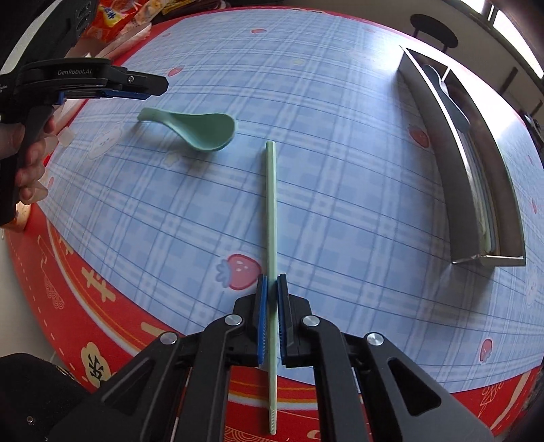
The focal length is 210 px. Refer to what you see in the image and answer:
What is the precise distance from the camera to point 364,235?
13.7cm

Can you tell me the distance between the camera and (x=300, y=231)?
0.14 meters

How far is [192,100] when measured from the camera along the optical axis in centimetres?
19.0

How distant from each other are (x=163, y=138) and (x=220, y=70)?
0.12 metres

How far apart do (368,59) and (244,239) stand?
0.971 feet

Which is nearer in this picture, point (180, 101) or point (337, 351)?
point (337, 351)

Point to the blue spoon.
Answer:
[449,102]

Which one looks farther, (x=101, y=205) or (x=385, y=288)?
(x=101, y=205)

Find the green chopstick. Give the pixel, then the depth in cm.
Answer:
(271, 204), 14.4 cm

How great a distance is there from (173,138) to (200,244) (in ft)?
0.37

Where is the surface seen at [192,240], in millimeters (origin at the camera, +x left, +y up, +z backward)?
(57, -10, -145)

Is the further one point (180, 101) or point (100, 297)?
point (180, 101)

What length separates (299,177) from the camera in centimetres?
15.3

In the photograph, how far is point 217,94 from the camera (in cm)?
19.0

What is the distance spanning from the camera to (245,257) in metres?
0.14

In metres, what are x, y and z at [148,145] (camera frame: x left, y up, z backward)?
(0.126, 0.083, -0.177)

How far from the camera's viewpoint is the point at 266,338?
12.3 centimetres

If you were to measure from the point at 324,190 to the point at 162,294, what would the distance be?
143mm

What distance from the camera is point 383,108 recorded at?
0.17 metres
